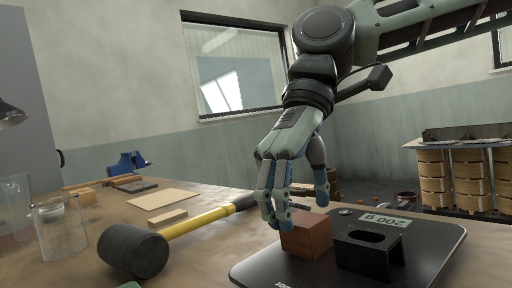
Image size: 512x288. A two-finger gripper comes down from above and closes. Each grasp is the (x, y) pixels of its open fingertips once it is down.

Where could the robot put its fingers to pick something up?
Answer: [[329, 269], [411, 252]]

